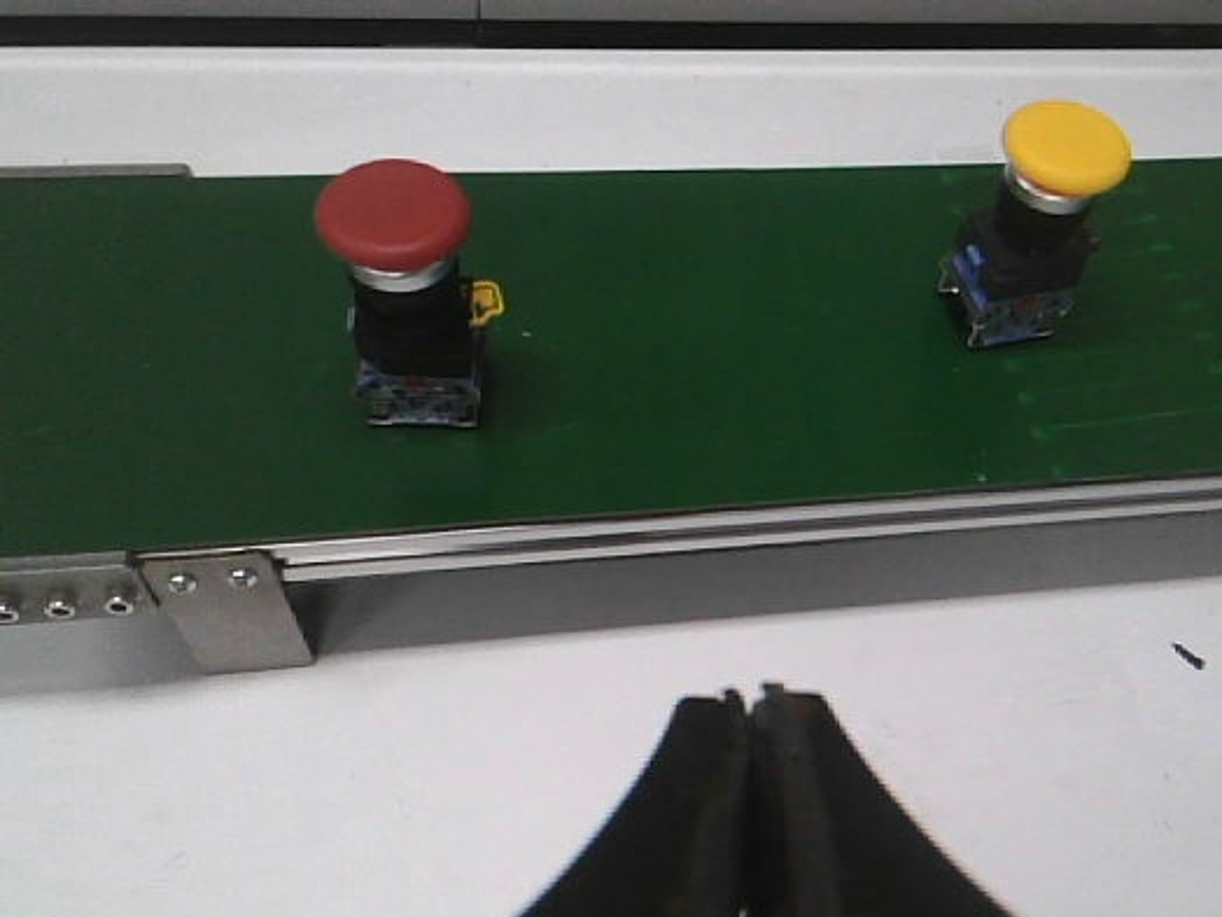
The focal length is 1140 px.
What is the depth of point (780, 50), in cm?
58.6
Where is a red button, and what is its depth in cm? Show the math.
Position in the image: (390, 215)
Opposite edges: (315, 215), (469, 215)
Size in the image = 469 − 315 = 154 px
Physical size ≈ 3.7 cm
Distance from the camera = focal length × physical size / size in the image = 1140 × 3.7 / 154 = 27.4 cm
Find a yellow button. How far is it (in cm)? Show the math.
Position in the image: (1064, 145)
Opposite edges: (1006, 148), (1129, 148)
Size in the image = 1129 − 1006 = 123 px
Physical size ≈ 3.7 cm
Distance from the camera = focal length × physical size / size in the image = 1140 × 3.7 / 123 = 34.3 cm
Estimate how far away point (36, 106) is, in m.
0.497
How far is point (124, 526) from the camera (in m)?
0.314
